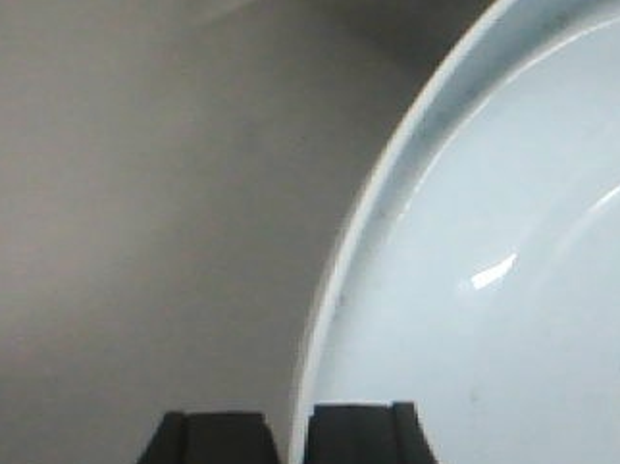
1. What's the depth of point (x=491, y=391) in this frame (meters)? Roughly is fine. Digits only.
0.15
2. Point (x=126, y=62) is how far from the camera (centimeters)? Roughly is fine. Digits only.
175
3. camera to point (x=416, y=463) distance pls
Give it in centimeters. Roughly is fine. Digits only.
10
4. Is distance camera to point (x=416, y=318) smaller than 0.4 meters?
Yes
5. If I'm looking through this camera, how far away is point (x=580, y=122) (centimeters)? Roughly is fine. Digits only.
16
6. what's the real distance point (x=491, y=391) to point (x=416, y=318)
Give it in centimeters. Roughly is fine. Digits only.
2
